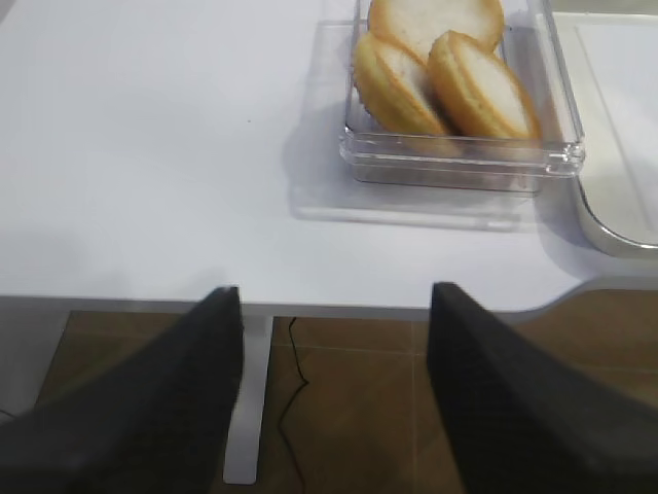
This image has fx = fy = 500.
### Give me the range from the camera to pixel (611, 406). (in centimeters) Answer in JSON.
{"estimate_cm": 6.8}

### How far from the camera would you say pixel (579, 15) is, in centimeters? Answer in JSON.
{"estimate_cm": 43.6}

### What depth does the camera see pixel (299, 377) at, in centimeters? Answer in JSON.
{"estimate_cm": 107.5}

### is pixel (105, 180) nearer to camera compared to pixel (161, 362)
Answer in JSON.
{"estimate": false}

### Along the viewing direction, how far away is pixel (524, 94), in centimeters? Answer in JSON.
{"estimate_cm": 32.4}

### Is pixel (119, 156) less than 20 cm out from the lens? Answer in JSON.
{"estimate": false}

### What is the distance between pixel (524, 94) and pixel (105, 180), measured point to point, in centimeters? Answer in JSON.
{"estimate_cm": 28.6}

